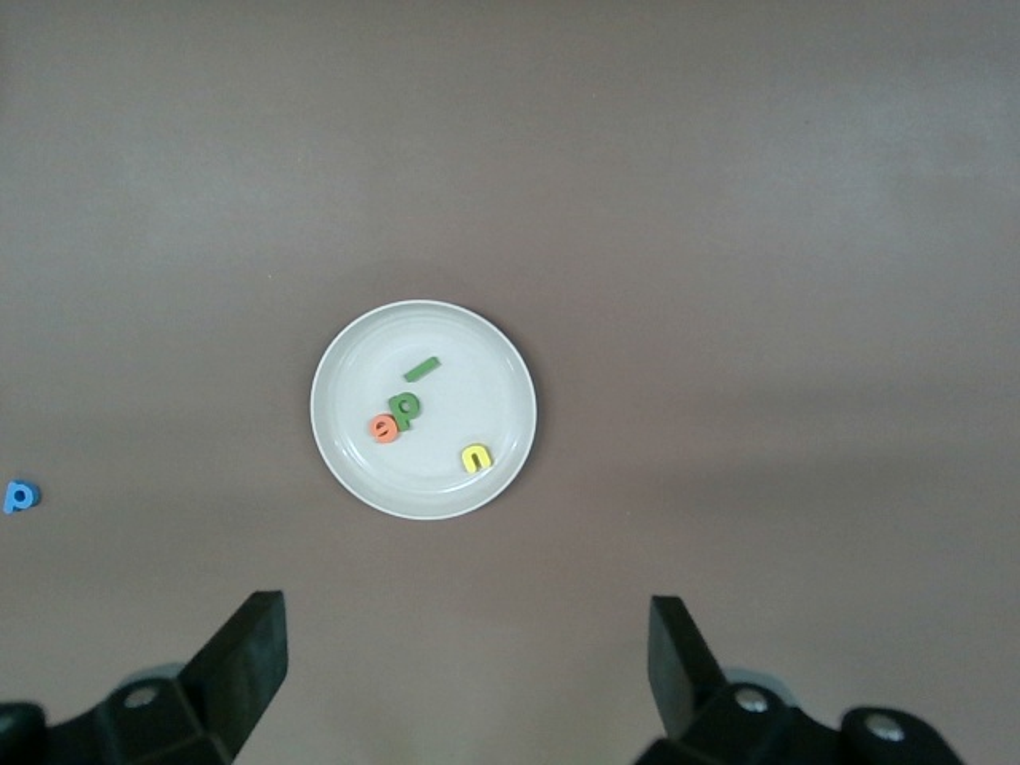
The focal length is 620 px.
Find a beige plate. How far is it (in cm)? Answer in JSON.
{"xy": [354, 432], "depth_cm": 56.3}
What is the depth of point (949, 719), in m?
0.620
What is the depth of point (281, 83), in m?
0.515
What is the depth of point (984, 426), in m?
0.563
